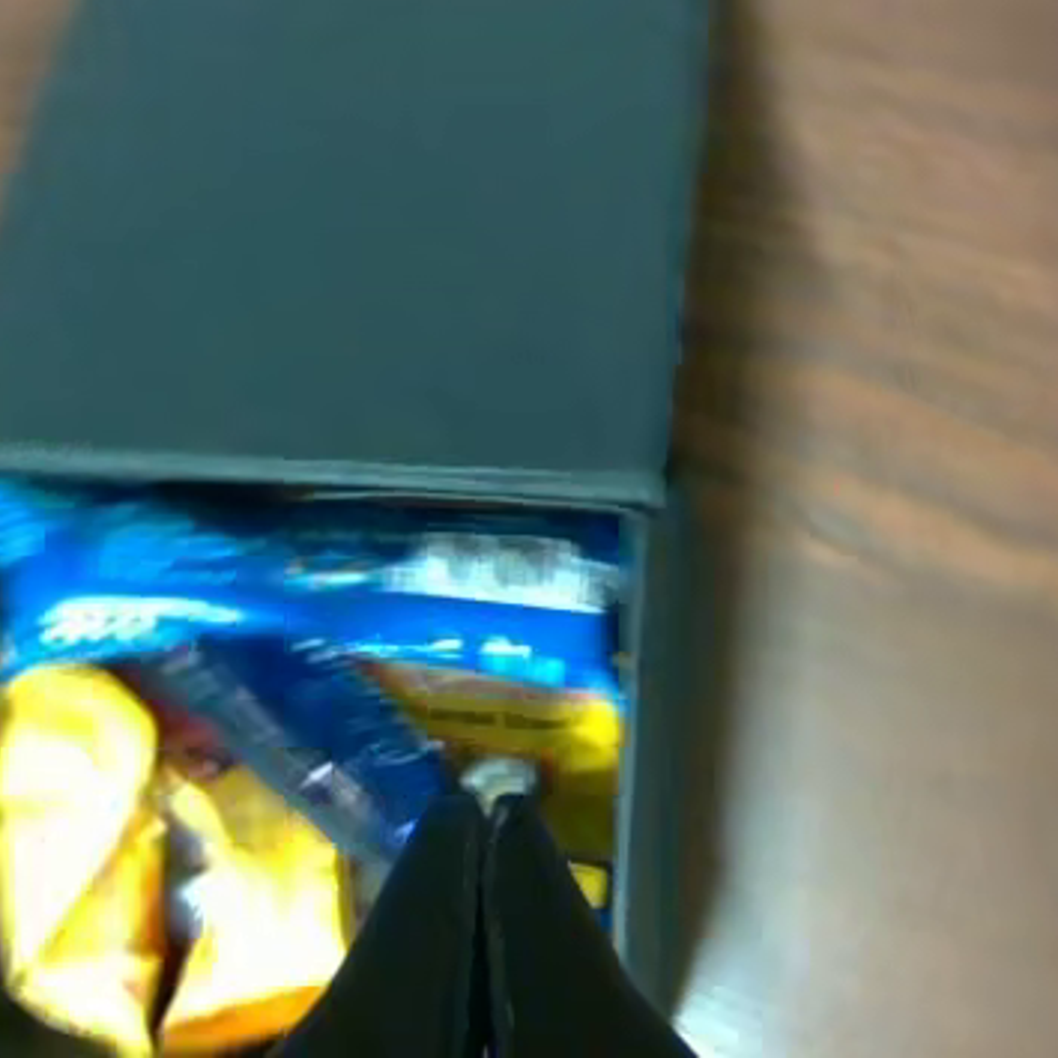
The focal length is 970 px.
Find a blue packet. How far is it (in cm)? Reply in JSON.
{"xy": [306, 724], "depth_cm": 24.6}
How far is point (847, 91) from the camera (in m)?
0.248
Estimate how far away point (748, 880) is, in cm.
28.3
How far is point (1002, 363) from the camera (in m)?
0.245
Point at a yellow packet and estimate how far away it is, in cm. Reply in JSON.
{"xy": [73, 823], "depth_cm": 26.8}
